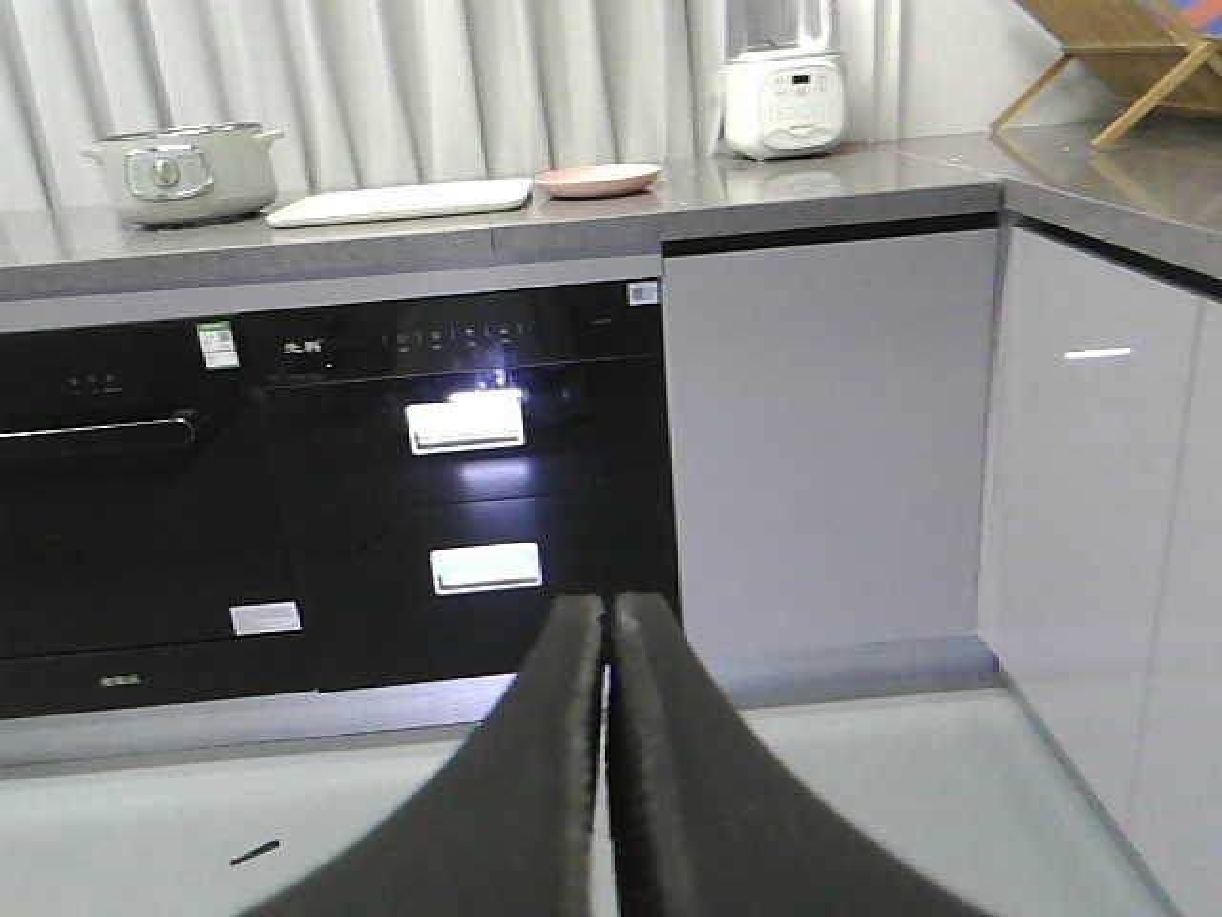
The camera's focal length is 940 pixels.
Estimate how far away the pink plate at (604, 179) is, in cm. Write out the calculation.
Real span: about 17.3 cm
Edges: (541, 185), (655, 176)
Span in pixels = sqrt((655 - 541)^2 + (185 - 176)^2) = 114 px
Distance from the camera = focal length * real span / span in pixels = 940 * 17.3 / 114 = 142.6 cm
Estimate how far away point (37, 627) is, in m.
1.459
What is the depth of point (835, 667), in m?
1.577
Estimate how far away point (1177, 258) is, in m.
0.910
